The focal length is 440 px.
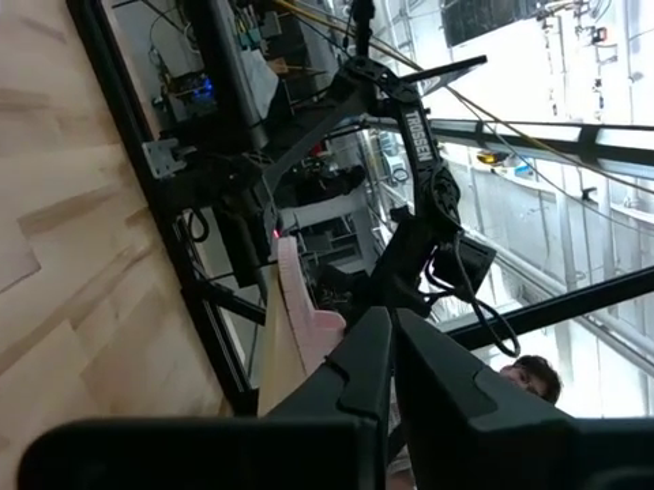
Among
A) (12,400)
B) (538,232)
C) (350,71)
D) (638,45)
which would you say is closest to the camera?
(12,400)

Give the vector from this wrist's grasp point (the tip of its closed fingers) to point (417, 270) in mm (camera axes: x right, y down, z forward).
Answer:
(101, 12, 454)

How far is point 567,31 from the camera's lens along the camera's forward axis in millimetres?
2679

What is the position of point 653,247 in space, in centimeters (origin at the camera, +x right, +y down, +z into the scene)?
(192.1, 1.2, 247.4)

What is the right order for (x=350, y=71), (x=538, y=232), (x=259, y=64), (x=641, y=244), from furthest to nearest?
(x=538, y=232) → (x=641, y=244) → (x=259, y=64) → (x=350, y=71)

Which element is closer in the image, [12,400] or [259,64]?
[12,400]

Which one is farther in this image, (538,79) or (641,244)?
(538,79)

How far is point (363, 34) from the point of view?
1.036 m

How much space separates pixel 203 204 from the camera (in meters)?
0.648

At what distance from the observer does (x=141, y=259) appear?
556 mm

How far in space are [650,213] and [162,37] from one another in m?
3.586

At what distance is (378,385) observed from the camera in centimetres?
6.6

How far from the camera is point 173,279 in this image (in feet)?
2.123

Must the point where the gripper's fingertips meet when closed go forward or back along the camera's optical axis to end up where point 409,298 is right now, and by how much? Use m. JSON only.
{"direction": "forward", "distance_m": 0.413}

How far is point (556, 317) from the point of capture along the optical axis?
724 mm

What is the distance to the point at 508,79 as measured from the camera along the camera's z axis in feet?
10.932

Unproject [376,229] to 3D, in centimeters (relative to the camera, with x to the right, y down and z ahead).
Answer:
(46.0, -14.3, 404.7)

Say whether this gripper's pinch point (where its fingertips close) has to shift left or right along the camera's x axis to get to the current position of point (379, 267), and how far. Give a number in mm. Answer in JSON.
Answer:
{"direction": "right", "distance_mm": 52}

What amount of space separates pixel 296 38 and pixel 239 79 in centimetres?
296.3

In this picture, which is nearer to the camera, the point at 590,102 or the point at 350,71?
the point at 350,71

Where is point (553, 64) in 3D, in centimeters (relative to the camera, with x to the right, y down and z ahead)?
(150.6, -119.9, 284.1)

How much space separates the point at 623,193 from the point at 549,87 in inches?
34.56

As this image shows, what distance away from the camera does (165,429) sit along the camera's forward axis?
35 millimetres

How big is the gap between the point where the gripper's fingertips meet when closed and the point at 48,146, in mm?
436

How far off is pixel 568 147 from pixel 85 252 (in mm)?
2033

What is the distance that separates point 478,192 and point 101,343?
4.313 m

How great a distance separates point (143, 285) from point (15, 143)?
0.214 meters
